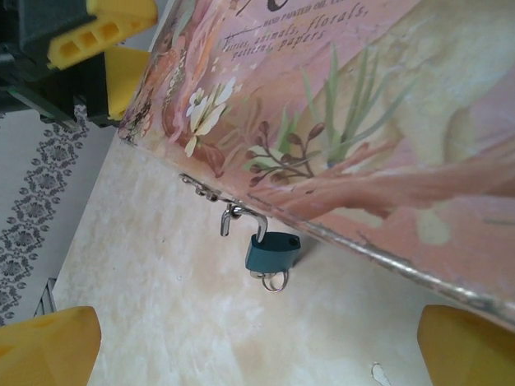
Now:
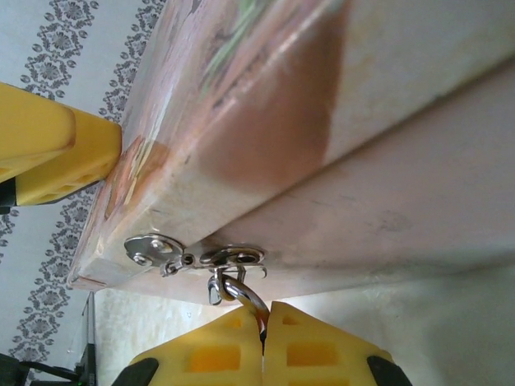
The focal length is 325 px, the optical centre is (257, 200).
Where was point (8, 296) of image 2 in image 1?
out of view
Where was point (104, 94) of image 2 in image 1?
hidden
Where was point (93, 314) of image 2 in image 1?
[52, 310]
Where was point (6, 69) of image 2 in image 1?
out of view
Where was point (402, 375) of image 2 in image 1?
on the gripper
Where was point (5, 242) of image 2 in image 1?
out of view
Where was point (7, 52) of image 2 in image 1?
out of view
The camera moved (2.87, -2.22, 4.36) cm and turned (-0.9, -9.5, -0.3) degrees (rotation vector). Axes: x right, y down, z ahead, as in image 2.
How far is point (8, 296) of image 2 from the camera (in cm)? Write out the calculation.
In image 1: out of view, so can't triangulate
Depth: about 60.6 cm
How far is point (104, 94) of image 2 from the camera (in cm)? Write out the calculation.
In image 1: hidden, so can't triangulate
Depth: about 63.3 cm
